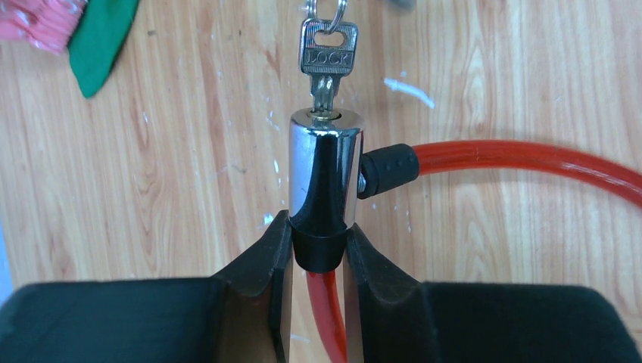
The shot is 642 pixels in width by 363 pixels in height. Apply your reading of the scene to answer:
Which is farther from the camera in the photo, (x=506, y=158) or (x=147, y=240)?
(x=147, y=240)

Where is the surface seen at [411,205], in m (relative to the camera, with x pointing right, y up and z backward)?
(0.052, -0.012, -0.200)

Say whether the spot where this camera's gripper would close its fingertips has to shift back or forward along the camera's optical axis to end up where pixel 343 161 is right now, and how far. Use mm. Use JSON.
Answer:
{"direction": "back", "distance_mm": 52}

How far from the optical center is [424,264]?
20.0cm

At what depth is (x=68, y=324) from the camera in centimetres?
3.1

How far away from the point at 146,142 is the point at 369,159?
0.865 ft

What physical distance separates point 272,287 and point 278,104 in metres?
0.179

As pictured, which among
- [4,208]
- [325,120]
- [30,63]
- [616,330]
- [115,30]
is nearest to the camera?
[616,330]

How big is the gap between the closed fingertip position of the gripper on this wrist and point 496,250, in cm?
10.2

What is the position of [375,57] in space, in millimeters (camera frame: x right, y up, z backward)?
(30, 78, -199)

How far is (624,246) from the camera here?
15.5 cm

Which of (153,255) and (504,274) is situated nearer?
(504,274)

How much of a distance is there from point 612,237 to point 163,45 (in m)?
0.338

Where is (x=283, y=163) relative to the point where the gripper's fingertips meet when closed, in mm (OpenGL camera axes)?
(-31, 34, -89)

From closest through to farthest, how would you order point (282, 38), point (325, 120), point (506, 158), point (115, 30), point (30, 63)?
point (325, 120), point (506, 158), point (282, 38), point (115, 30), point (30, 63)

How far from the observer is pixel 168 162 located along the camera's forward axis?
293mm

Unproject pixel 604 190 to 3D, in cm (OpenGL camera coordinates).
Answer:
(13.4, -0.3, -15.6)

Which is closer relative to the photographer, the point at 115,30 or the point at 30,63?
the point at 115,30

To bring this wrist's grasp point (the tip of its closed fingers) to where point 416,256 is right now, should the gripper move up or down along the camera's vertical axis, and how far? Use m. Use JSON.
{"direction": "down", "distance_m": 0.026}

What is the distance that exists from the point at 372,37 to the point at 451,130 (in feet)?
0.243

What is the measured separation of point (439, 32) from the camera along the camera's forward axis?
0.595 feet

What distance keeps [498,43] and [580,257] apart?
0.118 m

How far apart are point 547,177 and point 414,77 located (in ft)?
0.292

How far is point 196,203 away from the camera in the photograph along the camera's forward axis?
0.928 feet

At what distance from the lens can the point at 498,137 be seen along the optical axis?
0.174m

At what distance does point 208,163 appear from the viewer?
271mm

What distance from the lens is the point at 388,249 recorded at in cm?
21.0
